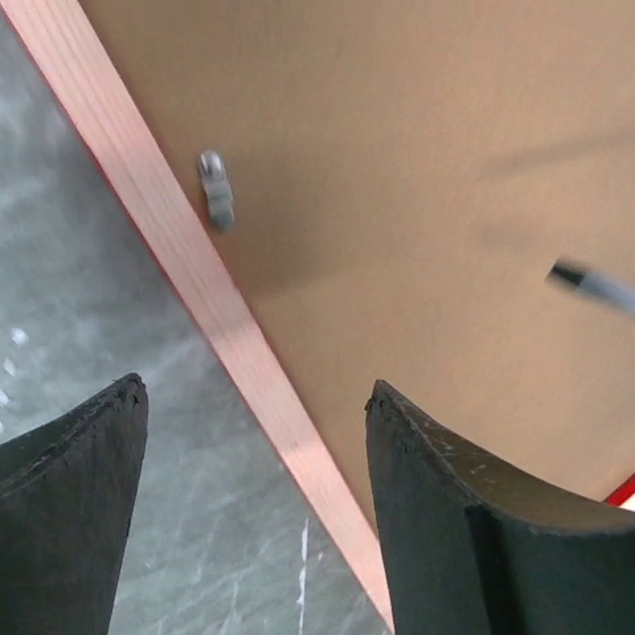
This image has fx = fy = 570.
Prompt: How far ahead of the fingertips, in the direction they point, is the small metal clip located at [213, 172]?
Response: 2.2 in

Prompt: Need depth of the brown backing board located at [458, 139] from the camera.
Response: 7.8 in

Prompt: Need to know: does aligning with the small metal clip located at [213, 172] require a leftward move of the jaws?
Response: yes

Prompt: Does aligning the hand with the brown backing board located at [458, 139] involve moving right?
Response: yes

